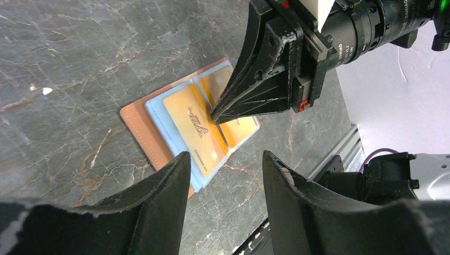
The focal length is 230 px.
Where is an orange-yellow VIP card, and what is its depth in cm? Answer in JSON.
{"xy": [184, 103], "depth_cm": 22.4}
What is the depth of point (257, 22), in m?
0.174
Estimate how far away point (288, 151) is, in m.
0.374
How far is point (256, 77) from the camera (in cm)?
19.1
